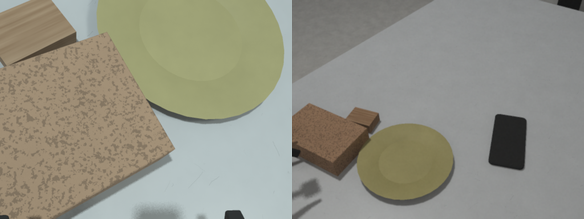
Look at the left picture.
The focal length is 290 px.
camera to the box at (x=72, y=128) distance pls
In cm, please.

19.2 cm

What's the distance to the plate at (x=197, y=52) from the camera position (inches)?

11.4 in

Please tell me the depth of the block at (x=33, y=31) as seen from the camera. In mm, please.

234 mm

